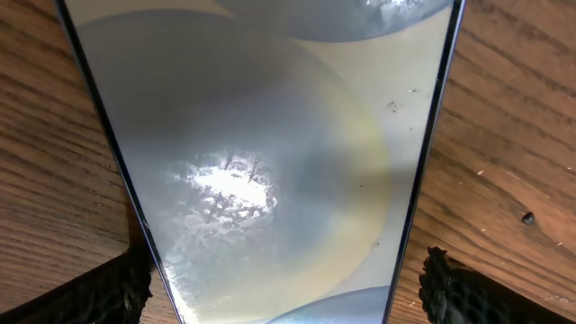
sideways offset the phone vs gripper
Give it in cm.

0.4 left

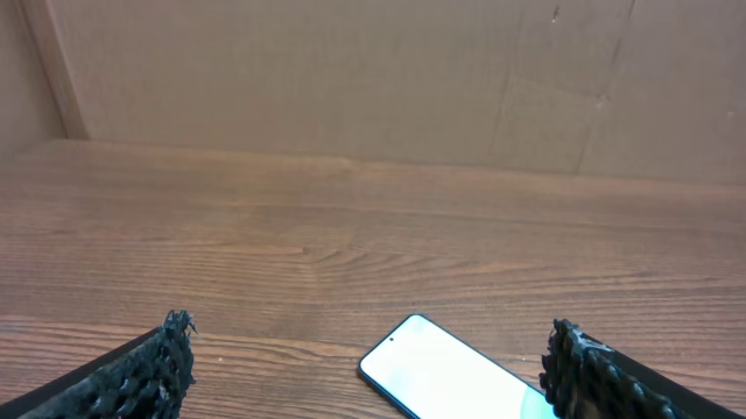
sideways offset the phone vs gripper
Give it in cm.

4.6 right

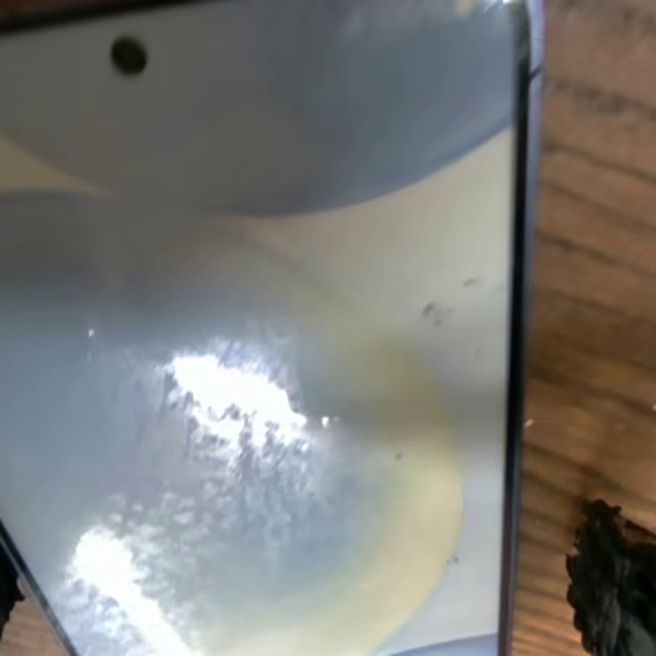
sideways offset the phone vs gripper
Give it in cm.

1.3 left

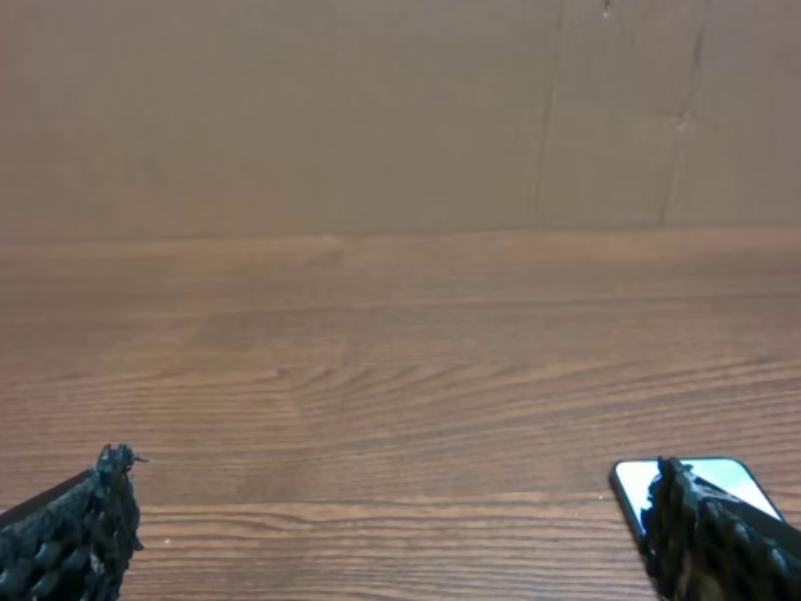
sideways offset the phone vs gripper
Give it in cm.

18.2 right

